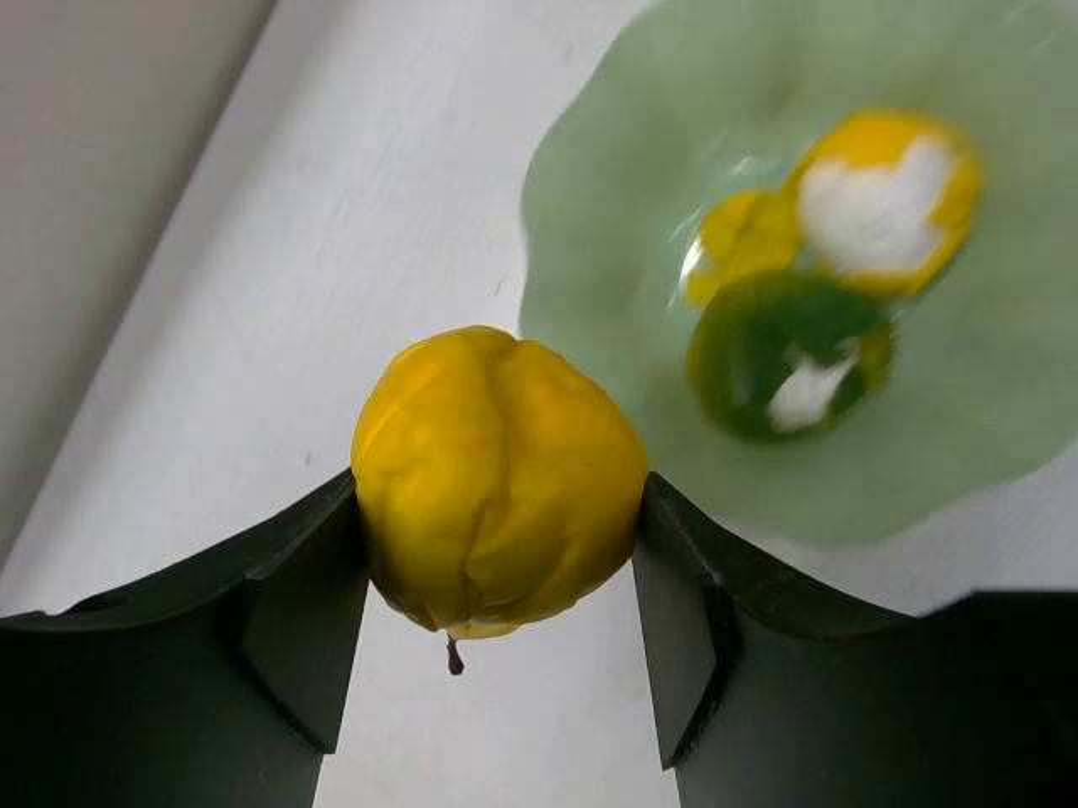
Question: Quick one: is the yellow fruit at 499,470 under 0.09 m wide?
Answer: yes

Question: Compare the yellow fruit at 499,470 with the fruit bowl at 709,96: which one is closer to the camera?
Answer: the yellow fruit

